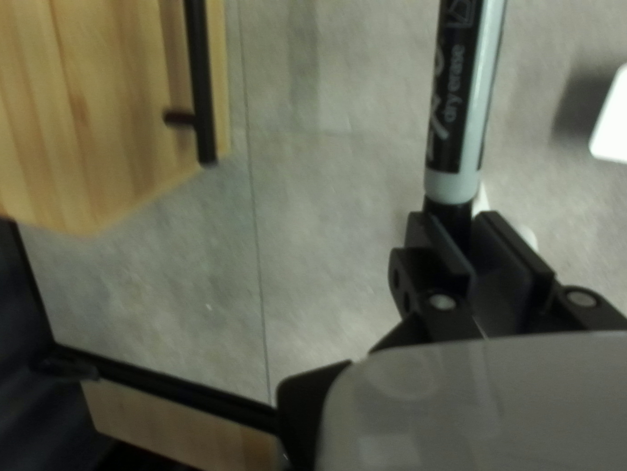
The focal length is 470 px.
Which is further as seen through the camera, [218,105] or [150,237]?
[150,237]

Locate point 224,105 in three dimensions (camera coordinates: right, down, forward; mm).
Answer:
(-69, -100, 360)

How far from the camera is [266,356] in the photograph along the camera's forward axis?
0.47m

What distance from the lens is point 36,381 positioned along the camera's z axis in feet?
1.96

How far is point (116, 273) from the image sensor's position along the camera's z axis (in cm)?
49.1

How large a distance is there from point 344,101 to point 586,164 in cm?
15.8

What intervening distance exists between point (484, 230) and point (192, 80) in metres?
0.19

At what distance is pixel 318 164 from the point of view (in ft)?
1.18

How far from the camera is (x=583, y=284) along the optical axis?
13.09 inches

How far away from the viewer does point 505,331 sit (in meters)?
0.13

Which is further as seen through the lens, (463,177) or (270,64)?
(270,64)

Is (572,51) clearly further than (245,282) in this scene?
No

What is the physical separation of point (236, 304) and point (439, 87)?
349 millimetres

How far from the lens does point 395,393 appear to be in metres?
0.07

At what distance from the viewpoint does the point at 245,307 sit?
0.45m

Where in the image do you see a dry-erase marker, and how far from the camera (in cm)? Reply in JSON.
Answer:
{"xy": [466, 97], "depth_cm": 13.4}

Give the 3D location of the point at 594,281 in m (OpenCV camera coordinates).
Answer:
(0.190, 0.032, 0.329)

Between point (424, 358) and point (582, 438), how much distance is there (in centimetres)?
2.4
